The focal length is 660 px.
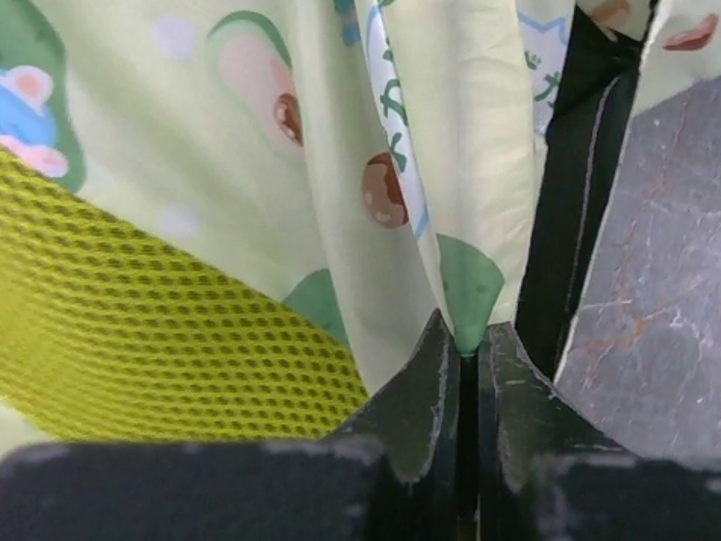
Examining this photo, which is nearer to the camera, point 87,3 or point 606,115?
point 606,115

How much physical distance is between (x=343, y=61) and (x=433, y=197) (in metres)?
0.07

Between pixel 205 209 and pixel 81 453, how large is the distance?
189 mm

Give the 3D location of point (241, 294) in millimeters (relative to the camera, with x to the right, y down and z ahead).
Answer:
(-37, 8, 222)

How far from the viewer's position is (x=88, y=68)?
220 millimetres

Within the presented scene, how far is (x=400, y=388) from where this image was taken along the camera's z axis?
9.6cm

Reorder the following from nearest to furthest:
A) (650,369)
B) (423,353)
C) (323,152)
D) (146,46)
(423,353)
(323,152)
(146,46)
(650,369)

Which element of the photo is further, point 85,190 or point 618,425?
point 618,425

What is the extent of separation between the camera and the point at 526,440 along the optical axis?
74 mm

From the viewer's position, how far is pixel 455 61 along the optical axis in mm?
118

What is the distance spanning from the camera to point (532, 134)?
124mm

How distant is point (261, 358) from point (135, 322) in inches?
1.63

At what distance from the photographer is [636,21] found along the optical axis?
0.14m

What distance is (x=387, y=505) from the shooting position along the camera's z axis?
0.134 feet

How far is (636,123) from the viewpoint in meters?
0.31

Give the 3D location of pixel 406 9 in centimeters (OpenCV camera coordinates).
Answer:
(0.9, -4.8, 11.9)

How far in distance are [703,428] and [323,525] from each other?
316 millimetres

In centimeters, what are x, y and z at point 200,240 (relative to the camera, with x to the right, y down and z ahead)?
(-5.0, -1.0, 22.2)

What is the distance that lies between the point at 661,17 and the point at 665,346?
0.659ft

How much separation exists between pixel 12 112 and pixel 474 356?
0.605ft

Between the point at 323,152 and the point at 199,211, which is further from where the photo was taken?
the point at 199,211

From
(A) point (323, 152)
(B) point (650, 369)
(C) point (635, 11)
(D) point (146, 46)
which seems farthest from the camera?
(B) point (650, 369)

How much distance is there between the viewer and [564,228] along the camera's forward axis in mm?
159
